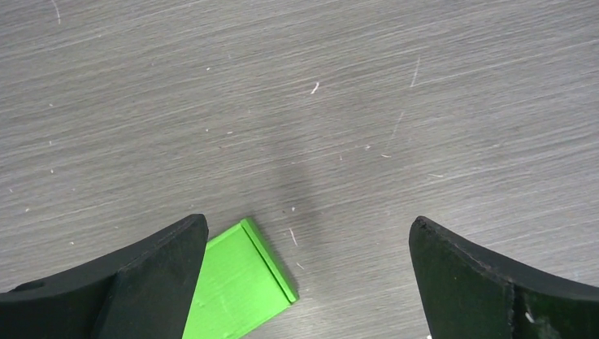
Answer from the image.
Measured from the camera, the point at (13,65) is 35 cm away.
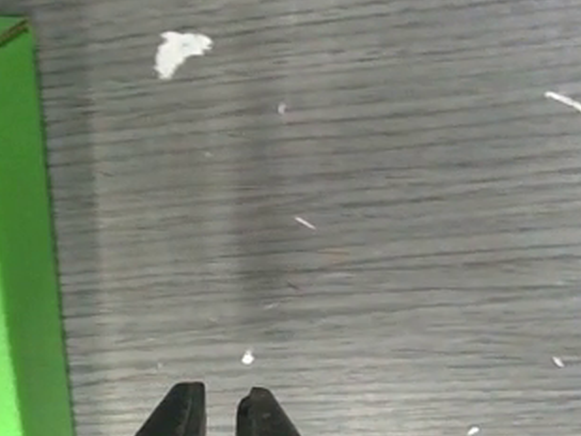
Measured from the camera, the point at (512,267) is 15 cm away.
